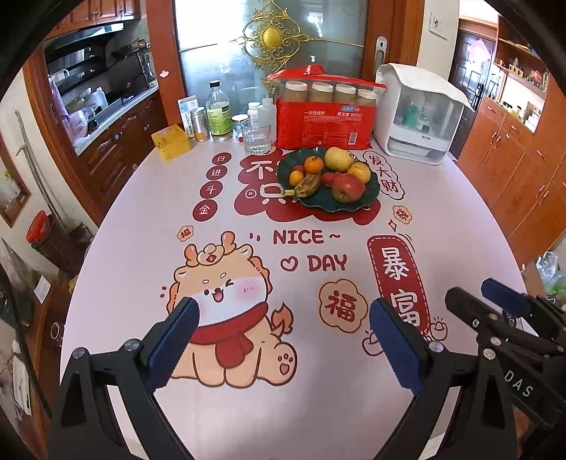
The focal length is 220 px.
Which way in the image, up or down, should the robot move the green label to put it at the banana?
Options: up | down
Answer:
down
Which way along the image's horizontal axis does the banana need to go to meet the green label? Reply with left or right.
Options: right | left
Answer:
left
Does the apple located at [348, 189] measure wider than 3 centimeters?
Options: Yes | No
Answer:
Yes
